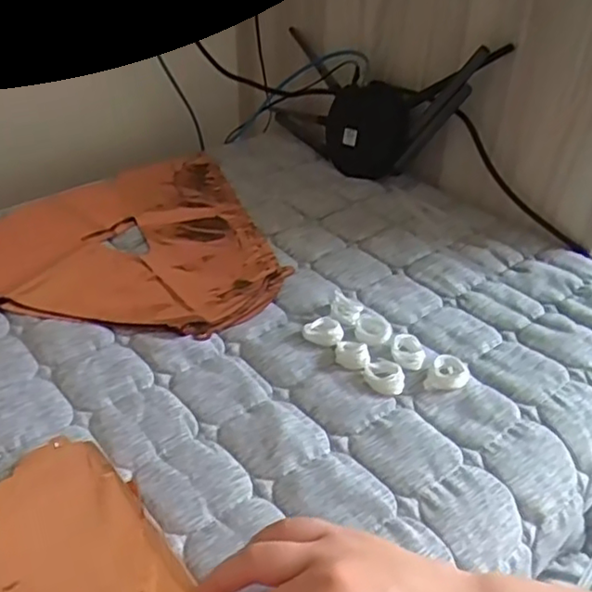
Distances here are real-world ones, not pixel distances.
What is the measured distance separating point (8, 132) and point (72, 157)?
0.085 m

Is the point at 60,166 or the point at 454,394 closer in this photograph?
the point at 454,394

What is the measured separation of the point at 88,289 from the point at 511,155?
0.447m

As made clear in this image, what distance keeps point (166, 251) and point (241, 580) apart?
14.44 inches

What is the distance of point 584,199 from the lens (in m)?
0.620

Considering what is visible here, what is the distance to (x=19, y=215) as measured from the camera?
0.656 m

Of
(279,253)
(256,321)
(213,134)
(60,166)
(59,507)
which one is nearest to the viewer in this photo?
(59,507)

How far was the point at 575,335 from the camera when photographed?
52.5cm

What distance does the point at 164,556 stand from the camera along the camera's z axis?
0.358m

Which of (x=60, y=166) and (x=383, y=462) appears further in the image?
(x=60, y=166)

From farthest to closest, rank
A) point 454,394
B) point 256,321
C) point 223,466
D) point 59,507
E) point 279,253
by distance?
1. point 279,253
2. point 256,321
3. point 454,394
4. point 223,466
5. point 59,507

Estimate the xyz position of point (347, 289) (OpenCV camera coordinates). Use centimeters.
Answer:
(4.8, -0.6, 58.5)

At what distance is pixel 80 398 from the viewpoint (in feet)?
1.535

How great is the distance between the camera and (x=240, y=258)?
614 millimetres

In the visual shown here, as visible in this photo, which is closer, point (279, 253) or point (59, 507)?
point (59, 507)

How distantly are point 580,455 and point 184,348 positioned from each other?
0.308m

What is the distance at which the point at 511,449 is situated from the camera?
1.425 feet

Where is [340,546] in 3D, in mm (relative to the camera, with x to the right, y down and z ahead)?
(22, 127, 319)

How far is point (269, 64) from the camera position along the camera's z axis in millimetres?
888

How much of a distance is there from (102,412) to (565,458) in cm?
33.1

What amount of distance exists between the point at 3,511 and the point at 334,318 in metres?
0.280

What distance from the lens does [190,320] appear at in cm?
53.4

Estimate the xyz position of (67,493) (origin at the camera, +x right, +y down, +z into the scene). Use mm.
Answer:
(-140, 120, 384)
